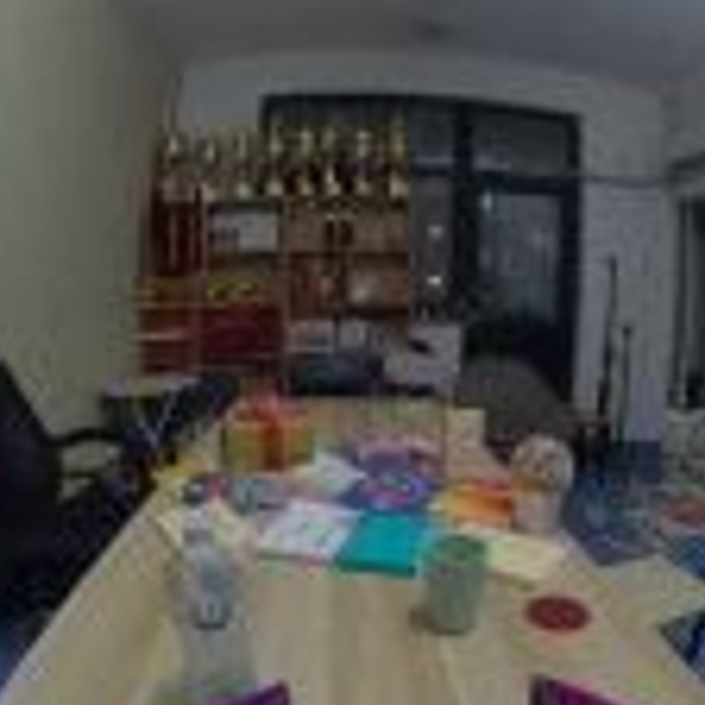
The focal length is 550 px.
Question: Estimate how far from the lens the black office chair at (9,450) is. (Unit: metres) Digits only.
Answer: 1.64

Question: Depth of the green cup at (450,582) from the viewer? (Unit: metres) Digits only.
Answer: 0.61

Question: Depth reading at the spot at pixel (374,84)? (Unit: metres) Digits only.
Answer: 3.78

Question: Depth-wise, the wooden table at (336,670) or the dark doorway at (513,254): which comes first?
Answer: wooden table

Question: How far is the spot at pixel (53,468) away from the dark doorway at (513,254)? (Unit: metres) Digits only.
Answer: 3.36

